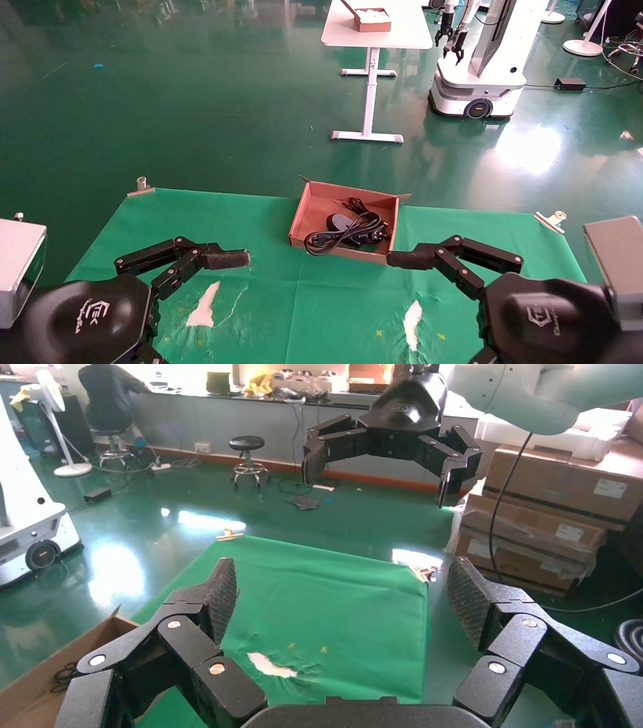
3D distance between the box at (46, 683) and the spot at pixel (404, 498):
287 cm.
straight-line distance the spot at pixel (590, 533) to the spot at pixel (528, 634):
196 cm.
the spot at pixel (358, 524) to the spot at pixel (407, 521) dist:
41 cm.
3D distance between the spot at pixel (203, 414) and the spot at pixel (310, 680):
364 cm.
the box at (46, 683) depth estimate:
52 cm.
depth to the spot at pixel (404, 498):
303 cm.
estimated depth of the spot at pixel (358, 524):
259 cm.
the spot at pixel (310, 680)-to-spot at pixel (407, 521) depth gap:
209 cm.
